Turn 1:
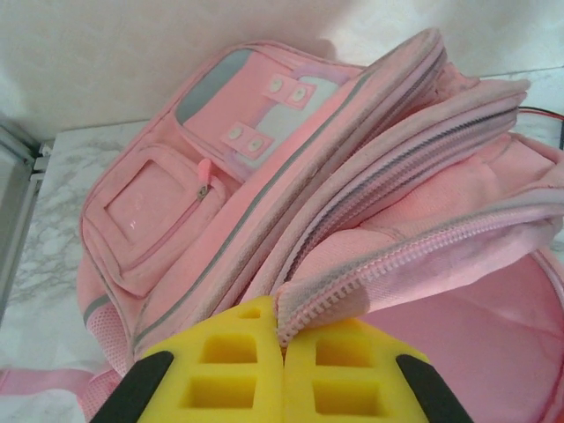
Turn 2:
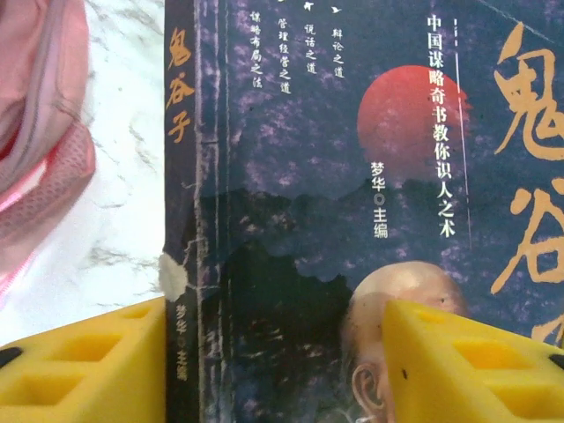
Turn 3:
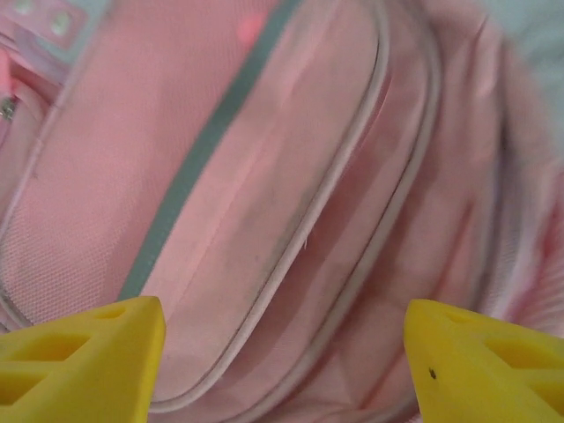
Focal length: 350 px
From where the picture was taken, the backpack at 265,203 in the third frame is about 14.4 cm away.
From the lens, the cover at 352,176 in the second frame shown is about 8.9 cm away.
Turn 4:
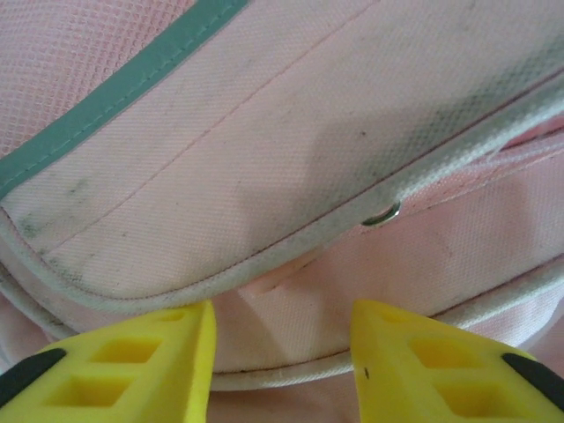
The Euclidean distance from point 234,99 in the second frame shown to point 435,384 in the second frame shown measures 7.2 cm.
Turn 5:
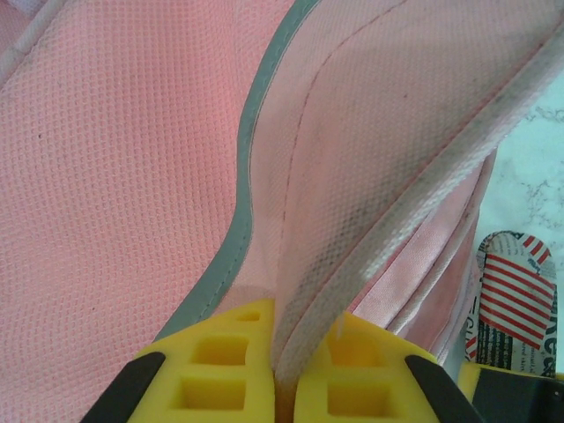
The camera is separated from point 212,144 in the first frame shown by 33.6 cm.
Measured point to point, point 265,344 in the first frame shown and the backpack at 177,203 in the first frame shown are 27.1 cm apart.
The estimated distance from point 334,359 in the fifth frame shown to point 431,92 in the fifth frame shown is 5.7 cm.
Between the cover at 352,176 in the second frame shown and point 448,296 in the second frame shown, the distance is 4.5 cm.
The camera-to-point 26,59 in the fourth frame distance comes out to 8.7 cm.
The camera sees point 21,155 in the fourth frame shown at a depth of 9.2 cm.
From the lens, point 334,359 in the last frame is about 7.0 cm away.
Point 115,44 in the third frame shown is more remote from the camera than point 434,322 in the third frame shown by 9.8 cm.
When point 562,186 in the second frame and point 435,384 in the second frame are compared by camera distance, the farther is point 562,186 in the second frame.
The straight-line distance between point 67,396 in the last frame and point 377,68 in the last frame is 16.1 cm.
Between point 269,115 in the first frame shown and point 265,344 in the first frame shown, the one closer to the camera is point 265,344 in the first frame shown.
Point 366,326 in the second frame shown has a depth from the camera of 9.1 cm.
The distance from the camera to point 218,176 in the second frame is 7.6 cm.
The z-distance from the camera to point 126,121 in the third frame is 16.9 cm.
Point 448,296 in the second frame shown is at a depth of 9.7 cm.
